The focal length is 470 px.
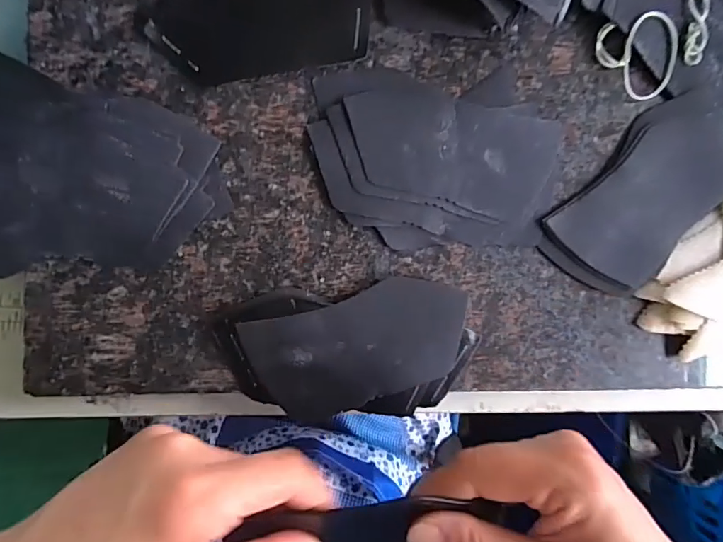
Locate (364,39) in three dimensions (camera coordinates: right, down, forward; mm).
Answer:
(1, -140, 286)

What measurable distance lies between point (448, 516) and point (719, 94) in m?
0.326

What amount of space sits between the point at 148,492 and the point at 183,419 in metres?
0.221

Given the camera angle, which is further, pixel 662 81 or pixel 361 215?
pixel 662 81

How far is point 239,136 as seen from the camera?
0.276m

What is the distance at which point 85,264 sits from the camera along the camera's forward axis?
10.19 inches

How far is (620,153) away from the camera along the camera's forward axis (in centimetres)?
32.4

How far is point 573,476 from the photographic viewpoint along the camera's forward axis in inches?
8.14

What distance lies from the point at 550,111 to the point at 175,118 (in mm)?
234

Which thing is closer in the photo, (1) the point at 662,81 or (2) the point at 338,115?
(2) the point at 338,115

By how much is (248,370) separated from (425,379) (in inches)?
4.20

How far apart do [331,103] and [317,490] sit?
0.210 meters

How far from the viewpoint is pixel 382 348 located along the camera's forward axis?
0.287 meters

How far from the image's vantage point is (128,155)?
250 millimetres

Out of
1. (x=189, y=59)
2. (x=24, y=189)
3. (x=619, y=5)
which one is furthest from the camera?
(x=619, y=5)

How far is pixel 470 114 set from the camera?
0.982ft

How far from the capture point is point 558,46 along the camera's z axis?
31.5 centimetres

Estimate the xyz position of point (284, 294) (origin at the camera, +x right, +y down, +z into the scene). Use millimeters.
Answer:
(-46, 14, 277)

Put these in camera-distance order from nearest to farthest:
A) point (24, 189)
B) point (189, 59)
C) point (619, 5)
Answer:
point (24, 189), point (189, 59), point (619, 5)

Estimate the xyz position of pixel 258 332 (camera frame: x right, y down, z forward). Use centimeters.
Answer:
(-6.0, 3.6, 27.3)

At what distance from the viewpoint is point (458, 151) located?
0.296 meters

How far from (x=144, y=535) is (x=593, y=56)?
36.0 centimetres

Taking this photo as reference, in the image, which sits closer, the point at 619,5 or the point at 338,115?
the point at 338,115
